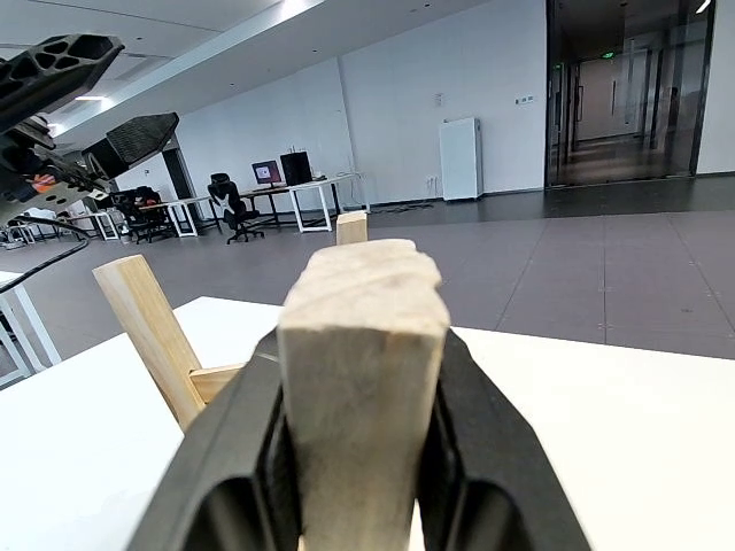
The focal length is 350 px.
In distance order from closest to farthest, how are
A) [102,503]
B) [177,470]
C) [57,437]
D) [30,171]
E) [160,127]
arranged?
[177,470], [30,171], [160,127], [102,503], [57,437]

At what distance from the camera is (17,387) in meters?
0.562

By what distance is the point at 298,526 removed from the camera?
69mm

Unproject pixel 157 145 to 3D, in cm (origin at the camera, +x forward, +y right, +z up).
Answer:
(24.6, -14.7, 10.7)

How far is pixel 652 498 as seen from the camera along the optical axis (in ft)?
0.792

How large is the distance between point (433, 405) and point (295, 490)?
3.1 cm

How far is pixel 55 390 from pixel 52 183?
48.3 centimetres

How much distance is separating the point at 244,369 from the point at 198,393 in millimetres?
170

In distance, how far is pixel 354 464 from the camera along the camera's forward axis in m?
0.064

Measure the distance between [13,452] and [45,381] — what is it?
7.49 inches

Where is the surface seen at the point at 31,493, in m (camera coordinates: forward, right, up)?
(0.345, -0.340, -0.199)

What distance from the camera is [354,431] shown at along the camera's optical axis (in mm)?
62

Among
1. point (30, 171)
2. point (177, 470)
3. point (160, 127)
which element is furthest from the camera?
point (160, 127)

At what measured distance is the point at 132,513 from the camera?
12.06 inches

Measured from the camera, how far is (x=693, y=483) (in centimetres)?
24.4

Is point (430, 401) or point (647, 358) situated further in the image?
point (647, 358)

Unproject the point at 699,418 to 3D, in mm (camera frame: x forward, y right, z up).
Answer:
(290, 281, -102)

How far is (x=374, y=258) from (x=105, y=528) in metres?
0.376

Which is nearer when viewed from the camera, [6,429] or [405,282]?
[405,282]

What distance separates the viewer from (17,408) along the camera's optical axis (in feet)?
1.646

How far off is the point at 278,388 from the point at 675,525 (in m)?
0.301

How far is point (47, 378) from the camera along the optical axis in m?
0.571
